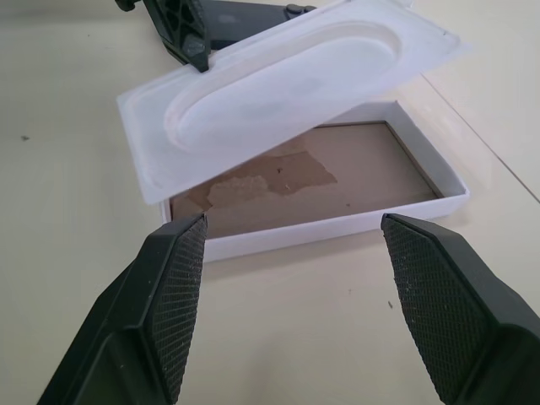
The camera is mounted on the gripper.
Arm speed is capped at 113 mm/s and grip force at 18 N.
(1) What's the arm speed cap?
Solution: 113 mm/s
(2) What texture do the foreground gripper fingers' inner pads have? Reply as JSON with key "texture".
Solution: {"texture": "fine mesh-like grid"}
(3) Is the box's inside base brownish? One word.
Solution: Yes
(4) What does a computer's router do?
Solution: Directs data between networks
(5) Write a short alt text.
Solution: A dark gripper holds a white lid tilted over a shallow white box on a pale surface.
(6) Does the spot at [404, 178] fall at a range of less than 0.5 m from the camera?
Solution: yes
